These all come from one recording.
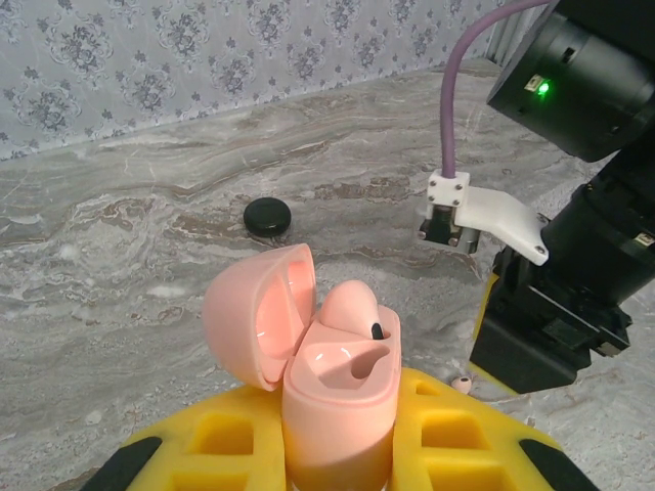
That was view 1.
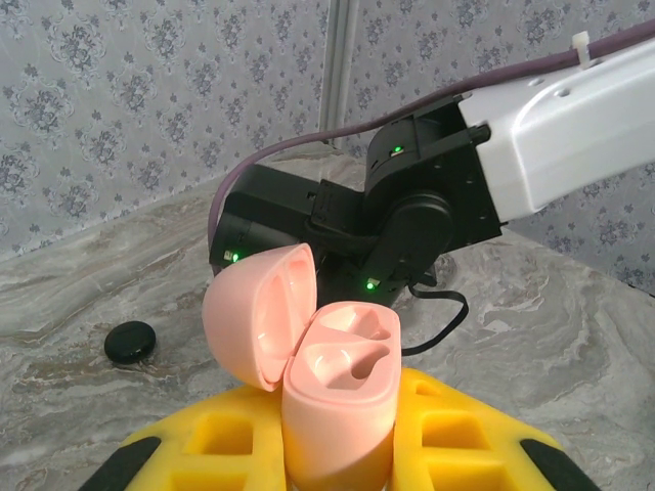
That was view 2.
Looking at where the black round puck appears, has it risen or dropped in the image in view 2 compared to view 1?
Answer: dropped
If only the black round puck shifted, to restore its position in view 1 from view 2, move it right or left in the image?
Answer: right
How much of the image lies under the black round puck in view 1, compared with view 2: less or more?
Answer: more
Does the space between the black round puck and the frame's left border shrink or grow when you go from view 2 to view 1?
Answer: grow
